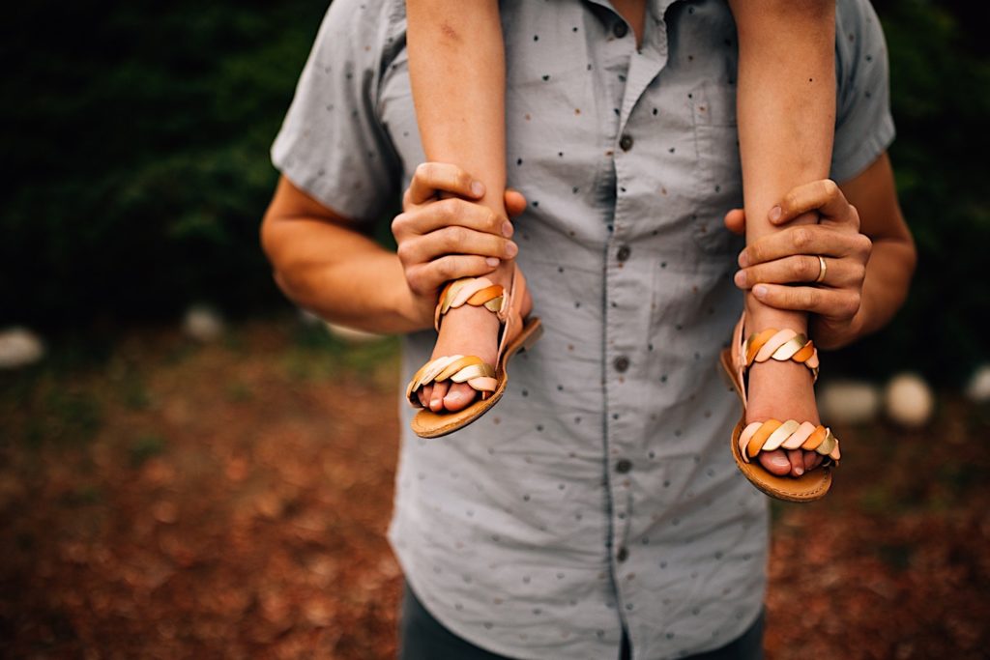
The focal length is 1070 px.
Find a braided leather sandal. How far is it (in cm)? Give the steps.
Location: (775, 427)
Edges: (743, 313), (799, 501)
Size in pixels = sqrt((799 - 743)^2 + (501 - 313)^2) = 196 px
Real size ≈ 15.3 cm
Distance from the camera = focal length * real size / size in pixels = 1070 * 15.3 / 196 = 83.5 cm
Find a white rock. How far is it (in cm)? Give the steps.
Location: (849, 402)
Edges: (818, 401), (879, 401)
Size in pixels = 879 - 818 = 61 px
Real size ≈ 14.0 cm
Distance from the camera = focal length * real size / size in pixels = 1070 * 14.0 / 61 = 245.6 cm
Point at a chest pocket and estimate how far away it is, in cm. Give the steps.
Location: (716, 165)
Edges: (714, 84), (718, 252)
Size in pixels = sqrt((718 - 714)^2 + (252 - 84)^2) = 168 px
Real size ≈ 14.2 cm
Distance from the camera = focal length * real size / size in pixels = 1070 * 14.2 / 168 = 90.4 cm
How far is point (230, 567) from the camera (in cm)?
203.8
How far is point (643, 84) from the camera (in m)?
0.859
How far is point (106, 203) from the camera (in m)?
2.756
